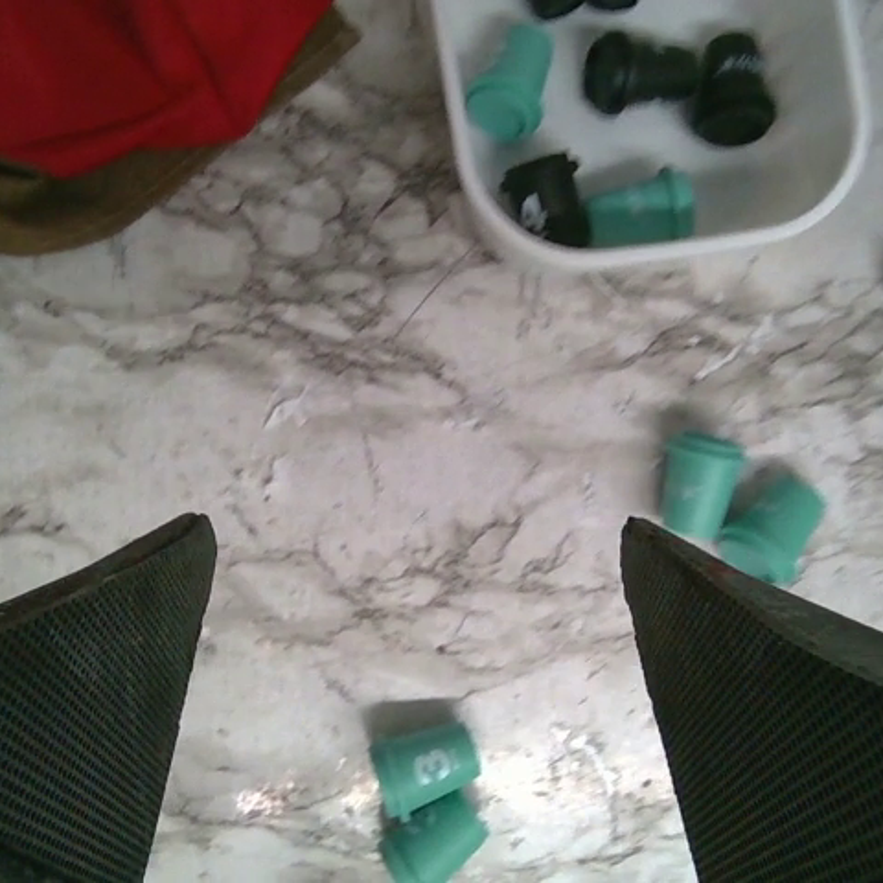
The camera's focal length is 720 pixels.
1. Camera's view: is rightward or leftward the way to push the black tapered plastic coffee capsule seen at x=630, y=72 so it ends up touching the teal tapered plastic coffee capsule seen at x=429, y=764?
Leftward
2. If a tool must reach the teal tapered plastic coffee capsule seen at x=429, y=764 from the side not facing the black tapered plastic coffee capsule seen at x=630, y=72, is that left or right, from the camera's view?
Left
